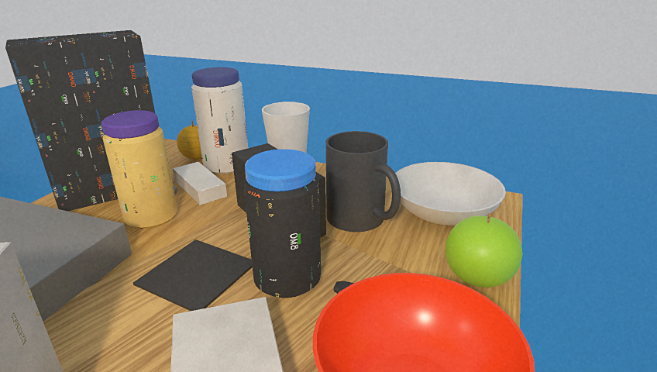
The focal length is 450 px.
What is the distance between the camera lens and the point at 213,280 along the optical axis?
1.504 ft

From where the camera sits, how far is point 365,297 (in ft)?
1.25

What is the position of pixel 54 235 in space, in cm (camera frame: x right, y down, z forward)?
(-28.9, 5.2, 47.1)

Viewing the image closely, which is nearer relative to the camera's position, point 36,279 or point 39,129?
point 36,279

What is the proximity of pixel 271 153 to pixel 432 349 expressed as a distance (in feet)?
0.73

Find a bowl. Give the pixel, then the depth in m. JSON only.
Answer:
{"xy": [448, 191], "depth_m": 0.623}

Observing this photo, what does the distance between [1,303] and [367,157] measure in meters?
0.35

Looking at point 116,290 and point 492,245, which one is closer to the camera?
point 492,245

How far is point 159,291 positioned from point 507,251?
33.9 cm

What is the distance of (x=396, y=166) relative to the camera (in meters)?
2.73

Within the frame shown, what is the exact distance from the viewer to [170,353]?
14.93 inches

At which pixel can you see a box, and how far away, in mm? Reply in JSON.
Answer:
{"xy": [78, 104], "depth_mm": 558}

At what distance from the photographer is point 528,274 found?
5.874 feet

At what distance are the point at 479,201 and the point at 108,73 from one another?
0.51 meters

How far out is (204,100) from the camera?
0.64 meters

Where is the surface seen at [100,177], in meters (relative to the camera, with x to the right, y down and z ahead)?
(-0.309, -0.012, 0.605)

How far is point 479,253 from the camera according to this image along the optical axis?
1.378ft

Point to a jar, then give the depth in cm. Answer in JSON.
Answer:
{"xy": [283, 222], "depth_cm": 39.3}

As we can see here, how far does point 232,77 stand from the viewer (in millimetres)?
642

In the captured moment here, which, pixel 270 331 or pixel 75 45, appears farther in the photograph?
pixel 75 45

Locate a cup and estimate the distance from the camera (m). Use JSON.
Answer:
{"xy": [287, 125], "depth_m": 0.637}
